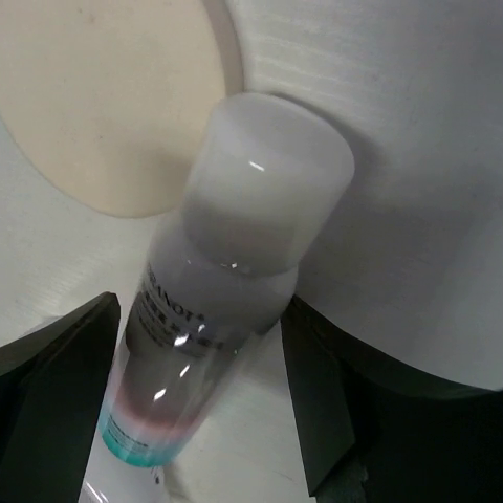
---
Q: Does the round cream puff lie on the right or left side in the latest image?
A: left
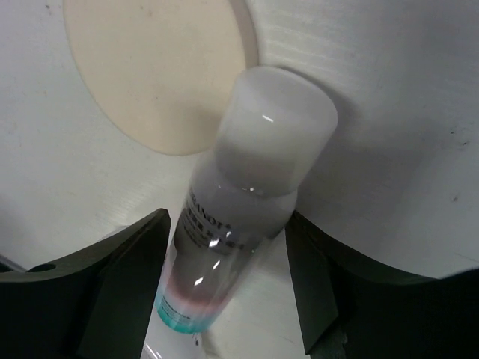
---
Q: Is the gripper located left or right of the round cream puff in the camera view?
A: right
